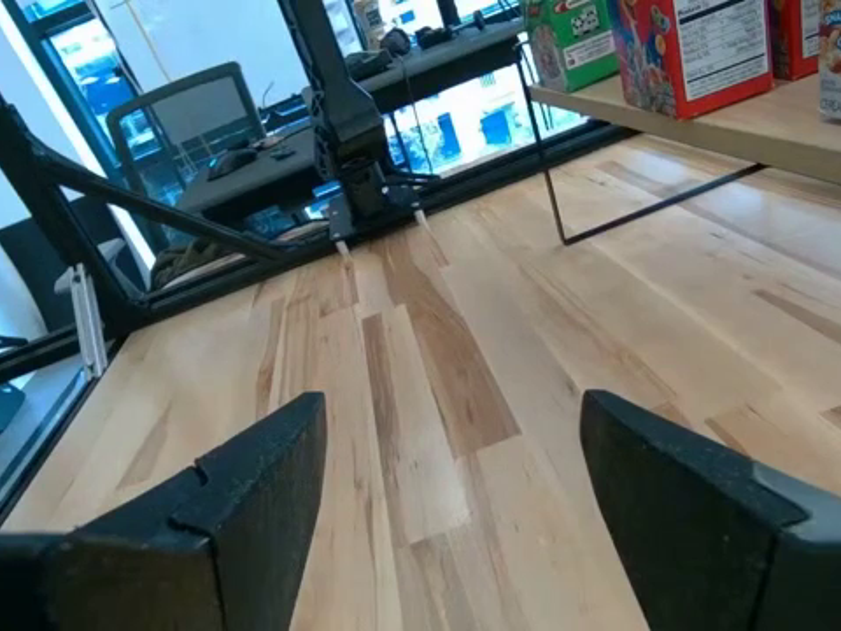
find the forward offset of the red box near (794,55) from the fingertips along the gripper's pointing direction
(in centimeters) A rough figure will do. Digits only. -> 18
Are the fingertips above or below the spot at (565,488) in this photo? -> above
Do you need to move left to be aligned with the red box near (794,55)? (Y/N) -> N
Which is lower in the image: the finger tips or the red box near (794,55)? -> the finger tips
